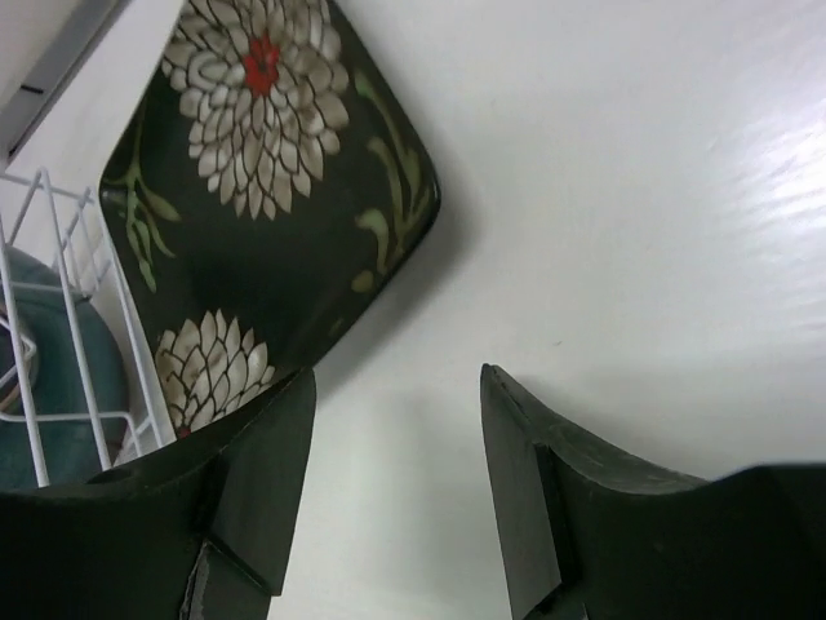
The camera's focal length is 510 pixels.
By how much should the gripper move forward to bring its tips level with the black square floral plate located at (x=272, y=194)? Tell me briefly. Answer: About 110 millimetres.
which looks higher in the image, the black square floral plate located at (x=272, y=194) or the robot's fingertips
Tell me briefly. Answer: The black square floral plate located at (x=272, y=194) is higher in the image.
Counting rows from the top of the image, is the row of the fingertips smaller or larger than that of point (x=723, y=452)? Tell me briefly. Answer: The row number is smaller for the fingertips.
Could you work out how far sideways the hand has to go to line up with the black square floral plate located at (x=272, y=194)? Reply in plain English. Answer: Roughly 59 millimetres left for the black square floral plate located at (x=272, y=194).
